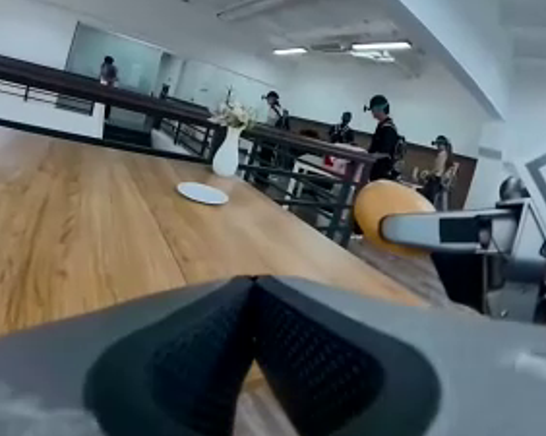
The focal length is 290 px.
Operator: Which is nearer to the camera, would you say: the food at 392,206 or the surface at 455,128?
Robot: I'd say the food at 392,206.
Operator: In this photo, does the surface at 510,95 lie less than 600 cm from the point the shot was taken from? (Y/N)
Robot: Y
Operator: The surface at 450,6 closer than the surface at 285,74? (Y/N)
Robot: Y
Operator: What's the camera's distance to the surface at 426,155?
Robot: Roughly 484 cm.
